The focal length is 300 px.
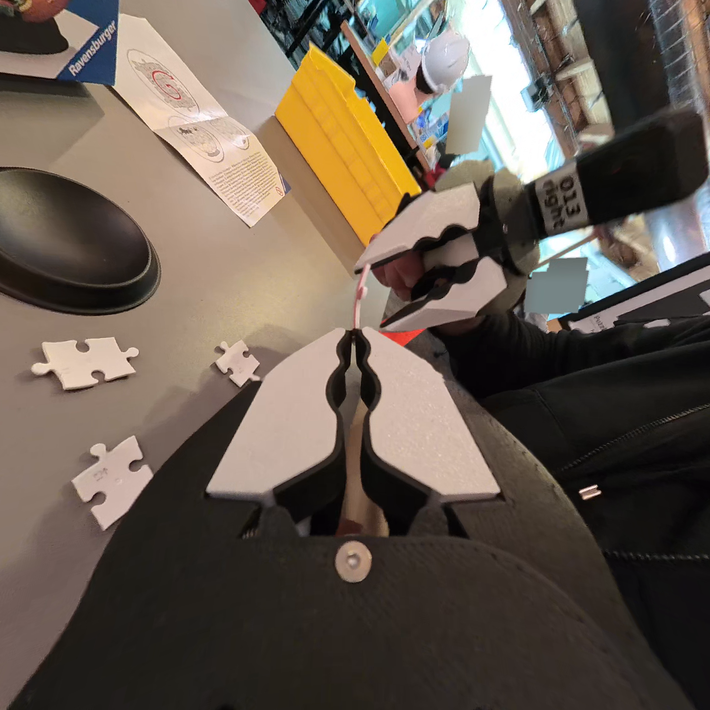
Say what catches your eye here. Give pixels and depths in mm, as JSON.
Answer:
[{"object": "grey table", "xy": [230, 269], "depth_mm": 257}]

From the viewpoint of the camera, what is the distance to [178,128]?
28.2 centimetres

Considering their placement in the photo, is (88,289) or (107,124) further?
(107,124)

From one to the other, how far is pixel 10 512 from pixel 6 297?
3.77 inches

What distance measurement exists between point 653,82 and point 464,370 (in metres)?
4.338

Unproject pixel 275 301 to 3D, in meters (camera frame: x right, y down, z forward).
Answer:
(-0.076, -0.051, 0.284)

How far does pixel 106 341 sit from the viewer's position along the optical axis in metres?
0.160

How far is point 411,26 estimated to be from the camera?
164.20 inches

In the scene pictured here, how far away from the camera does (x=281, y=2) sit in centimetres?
299.7

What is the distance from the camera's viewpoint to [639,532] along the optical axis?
0.205 meters

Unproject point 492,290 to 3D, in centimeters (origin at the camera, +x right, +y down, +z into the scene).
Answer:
(8.6, -4.0, 18.7)

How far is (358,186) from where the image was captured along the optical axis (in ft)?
1.580

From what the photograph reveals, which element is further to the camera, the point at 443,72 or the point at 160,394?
the point at 443,72

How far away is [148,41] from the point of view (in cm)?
30.4

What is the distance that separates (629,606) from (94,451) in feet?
1.018

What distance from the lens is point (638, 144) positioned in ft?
0.497

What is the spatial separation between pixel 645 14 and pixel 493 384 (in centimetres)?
430.8

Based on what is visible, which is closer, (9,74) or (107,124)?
(9,74)
